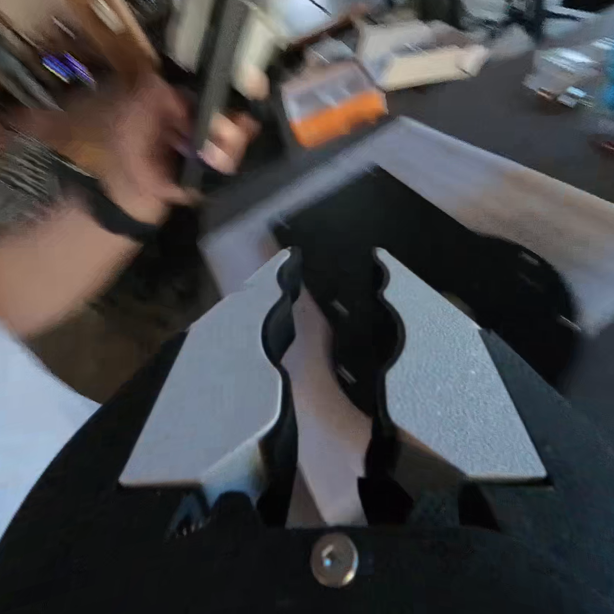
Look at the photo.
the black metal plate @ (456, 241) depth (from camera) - 29.1 cm
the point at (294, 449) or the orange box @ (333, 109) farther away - the orange box @ (333, 109)
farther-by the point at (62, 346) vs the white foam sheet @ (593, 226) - 216.0 cm
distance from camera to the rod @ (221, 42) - 24.5 cm
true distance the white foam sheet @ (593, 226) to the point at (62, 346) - 269.2 cm
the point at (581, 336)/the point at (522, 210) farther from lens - the point at (522, 210)
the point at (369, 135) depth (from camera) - 45.7 cm
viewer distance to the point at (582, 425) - 6.9 cm
